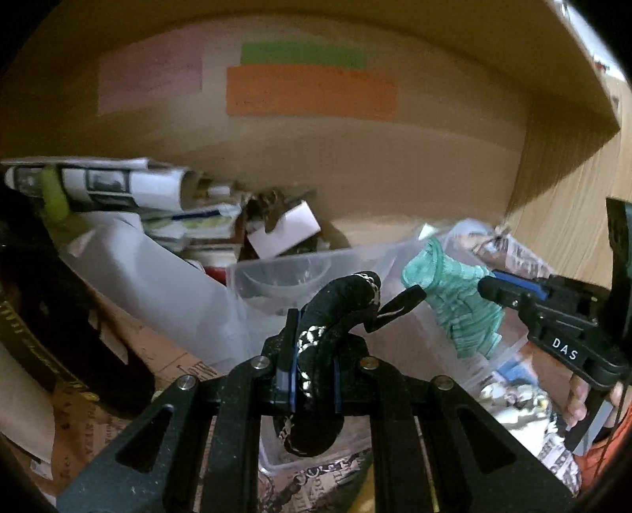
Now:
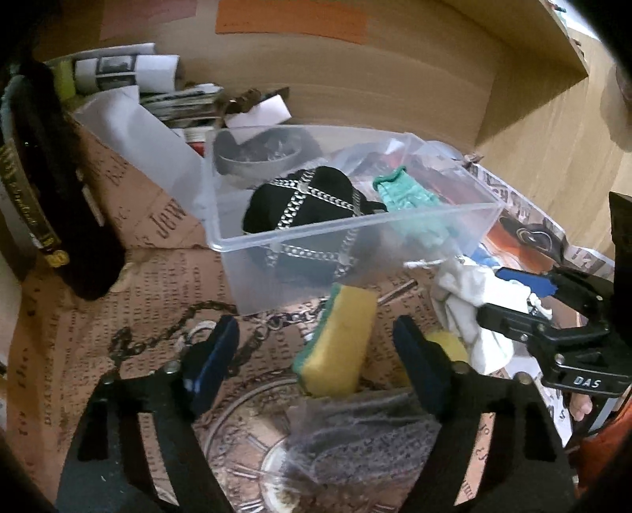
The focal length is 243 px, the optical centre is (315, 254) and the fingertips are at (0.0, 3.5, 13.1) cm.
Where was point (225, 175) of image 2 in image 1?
[252, 299]
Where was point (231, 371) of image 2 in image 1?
[274, 509]
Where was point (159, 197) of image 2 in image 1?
[186, 357]
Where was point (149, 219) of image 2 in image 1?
[177, 368]
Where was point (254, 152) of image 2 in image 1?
[281, 272]
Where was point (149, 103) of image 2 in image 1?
[156, 220]
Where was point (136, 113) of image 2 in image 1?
[142, 246]
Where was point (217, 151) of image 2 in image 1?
[241, 279]
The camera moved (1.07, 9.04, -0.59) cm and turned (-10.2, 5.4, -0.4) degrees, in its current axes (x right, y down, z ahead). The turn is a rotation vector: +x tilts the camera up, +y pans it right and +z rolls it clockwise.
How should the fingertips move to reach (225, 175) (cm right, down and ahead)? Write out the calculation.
In image 1: (252, 299)
Lens distortion: too large to triangulate
Depth by eye ≈ 24.3 cm
Right of the camera ≈ -9.8 cm
Down from the camera ≈ -8.7 cm
From the fingertips = (right, down, depth) - fingertips = (-9.8, -8.7, 24.3) - (0.0, 3.5, 13.1) = (-9.8, -12.2, 11.2) cm
Would the fingertips close on that exact spot? no
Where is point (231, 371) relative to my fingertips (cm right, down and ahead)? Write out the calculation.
In image 1: (274, 509)
Lens distortion: too large to triangulate
Depth by eye ≈ 12.9 cm
Right of the camera ≈ -5.1 cm
Down from the camera ≈ 7.1 cm
From the fingertips = (right, down, depth) - fingertips = (-5.1, 7.1, 12.9) - (0.0, 3.5, 13.1) = (-5.1, 3.6, -0.2) cm
Would the fingertips close on that exact spot? no
